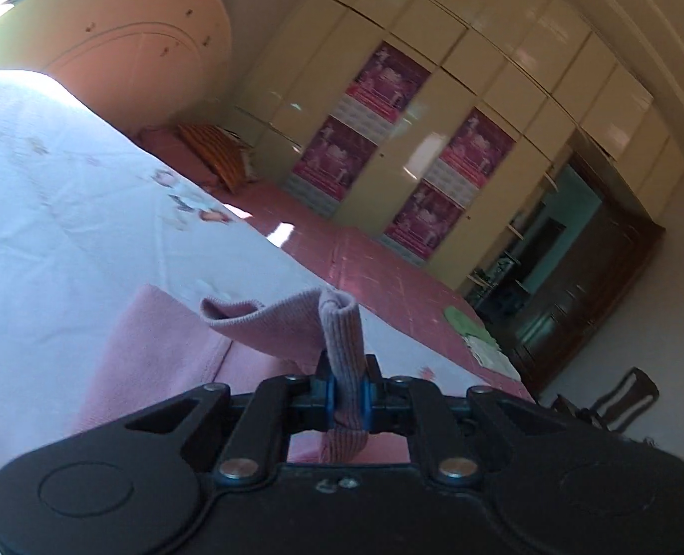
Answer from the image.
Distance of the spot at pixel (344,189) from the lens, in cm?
237.4 cm
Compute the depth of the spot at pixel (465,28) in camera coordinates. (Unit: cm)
190.5 cm
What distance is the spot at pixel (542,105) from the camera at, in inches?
82.1 in
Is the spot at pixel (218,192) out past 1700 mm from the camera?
No
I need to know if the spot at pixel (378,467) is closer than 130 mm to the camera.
Yes
